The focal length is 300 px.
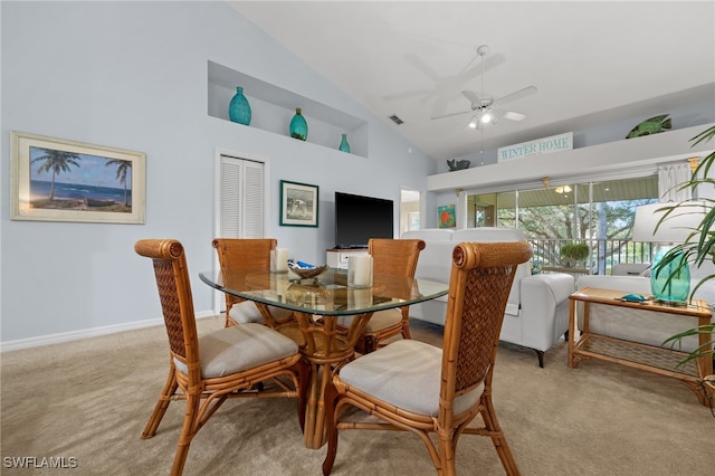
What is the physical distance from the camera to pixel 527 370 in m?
2.10

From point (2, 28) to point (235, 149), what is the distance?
1.98 m

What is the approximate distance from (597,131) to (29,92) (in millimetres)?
7039

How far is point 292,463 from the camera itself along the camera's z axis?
1218mm

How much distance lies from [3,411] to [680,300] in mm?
3942

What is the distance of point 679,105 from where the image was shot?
160 inches

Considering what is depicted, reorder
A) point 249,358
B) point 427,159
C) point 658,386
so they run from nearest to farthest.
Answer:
point 249,358 < point 658,386 < point 427,159

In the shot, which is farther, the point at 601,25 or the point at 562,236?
the point at 562,236

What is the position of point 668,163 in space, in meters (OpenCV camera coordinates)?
(4.40, -1.05, 4.23)

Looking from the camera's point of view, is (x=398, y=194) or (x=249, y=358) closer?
(x=249, y=358)

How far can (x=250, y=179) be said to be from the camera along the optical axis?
3967mm

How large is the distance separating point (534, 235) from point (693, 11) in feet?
12.3

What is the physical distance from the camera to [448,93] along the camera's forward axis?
446 centimetres

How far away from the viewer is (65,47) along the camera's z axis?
2.68m

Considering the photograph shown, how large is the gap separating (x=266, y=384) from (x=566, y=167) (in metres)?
5.33

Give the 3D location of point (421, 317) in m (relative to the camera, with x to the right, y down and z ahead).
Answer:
(0.61, 0.76, 2.84)

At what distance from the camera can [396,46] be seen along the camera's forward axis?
12.5 ft

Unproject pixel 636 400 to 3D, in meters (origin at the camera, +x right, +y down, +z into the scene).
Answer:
(1.60, 0.93, 1.72)

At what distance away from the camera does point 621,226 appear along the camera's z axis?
4898 millimetres

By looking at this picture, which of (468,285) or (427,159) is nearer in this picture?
(468,285)

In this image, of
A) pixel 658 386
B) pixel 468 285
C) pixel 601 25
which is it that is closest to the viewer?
pixel 468 285

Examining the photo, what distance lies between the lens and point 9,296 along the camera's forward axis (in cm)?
246

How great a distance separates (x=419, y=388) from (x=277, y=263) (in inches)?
50.1
